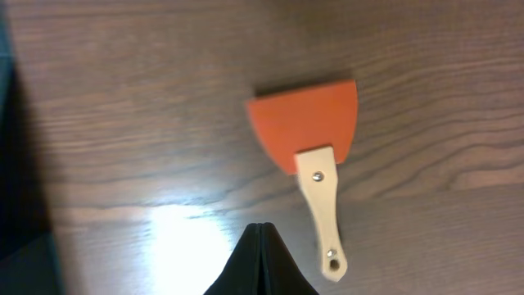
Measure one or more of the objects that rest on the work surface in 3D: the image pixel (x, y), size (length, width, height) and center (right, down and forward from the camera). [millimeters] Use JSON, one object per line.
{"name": "orange scraper", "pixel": [306, 132], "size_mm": [194, 90, 27], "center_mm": [42, 43, 247]}

